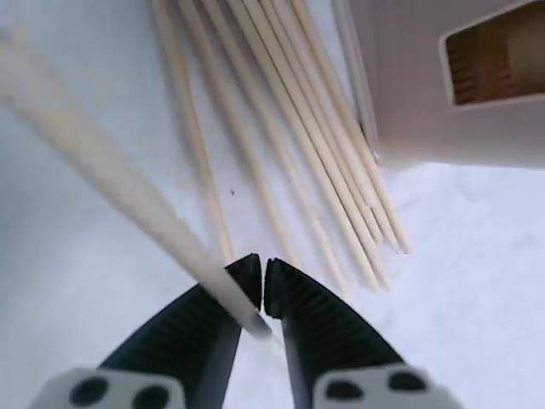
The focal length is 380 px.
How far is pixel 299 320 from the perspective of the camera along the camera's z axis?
9.8cm

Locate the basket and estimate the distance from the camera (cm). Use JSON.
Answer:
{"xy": [426, 95], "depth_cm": 14.0}

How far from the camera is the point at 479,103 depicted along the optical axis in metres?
0.119

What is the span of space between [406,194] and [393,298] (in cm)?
5.3

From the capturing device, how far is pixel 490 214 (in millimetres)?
210

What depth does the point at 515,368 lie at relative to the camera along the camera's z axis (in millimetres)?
228

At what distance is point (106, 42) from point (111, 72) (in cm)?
1.1

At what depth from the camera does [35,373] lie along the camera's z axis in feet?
0.488

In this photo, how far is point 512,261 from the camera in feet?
0.716

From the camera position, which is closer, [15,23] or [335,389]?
[335,389]

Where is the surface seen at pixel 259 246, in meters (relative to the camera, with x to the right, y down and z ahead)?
(-0.010, 0.019, 0.170)

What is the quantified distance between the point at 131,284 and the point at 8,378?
57mm

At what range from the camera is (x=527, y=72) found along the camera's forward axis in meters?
0.105

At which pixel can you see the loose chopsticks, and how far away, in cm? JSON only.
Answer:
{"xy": [313, 155], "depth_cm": 17.1}

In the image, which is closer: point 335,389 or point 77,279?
point 335,389

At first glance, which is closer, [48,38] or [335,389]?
[335,389]

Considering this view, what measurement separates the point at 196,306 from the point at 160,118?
84 millimetres

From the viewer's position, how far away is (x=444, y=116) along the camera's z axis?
0.134 meters

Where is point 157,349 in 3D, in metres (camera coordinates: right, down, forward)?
(-0.027, 0.032, 0.086)
